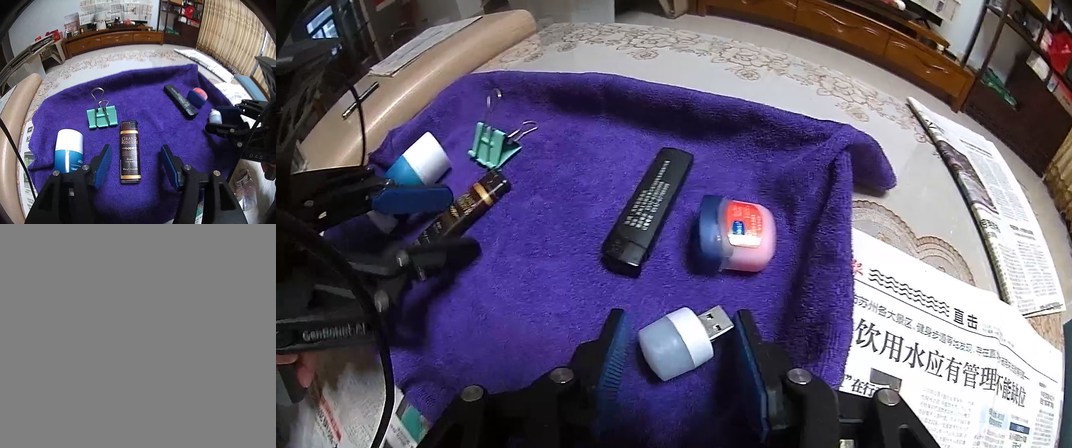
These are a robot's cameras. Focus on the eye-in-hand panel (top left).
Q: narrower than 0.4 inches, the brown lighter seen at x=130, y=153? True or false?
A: False.
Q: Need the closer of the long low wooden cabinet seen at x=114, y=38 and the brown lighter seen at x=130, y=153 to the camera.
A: The brown lighter is closer to the camera.
